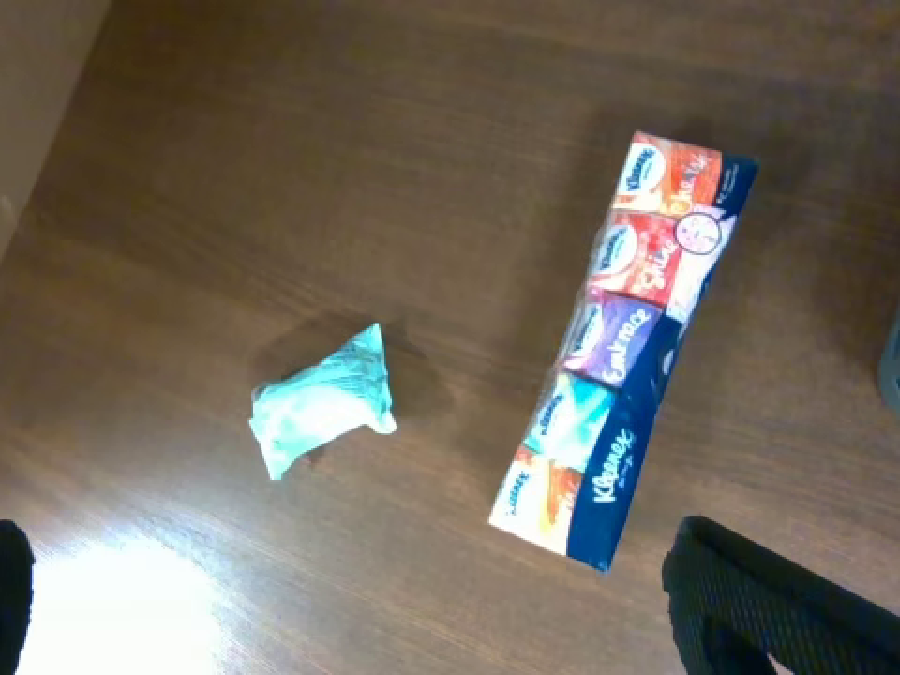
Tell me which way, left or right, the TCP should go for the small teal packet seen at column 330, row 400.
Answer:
left
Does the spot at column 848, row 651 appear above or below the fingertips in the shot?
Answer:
below
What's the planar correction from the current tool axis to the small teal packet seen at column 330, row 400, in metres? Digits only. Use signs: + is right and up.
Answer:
-0.029, -0.157
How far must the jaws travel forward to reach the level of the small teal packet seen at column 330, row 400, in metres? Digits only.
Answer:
0.298
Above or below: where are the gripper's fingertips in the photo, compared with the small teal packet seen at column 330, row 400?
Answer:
below
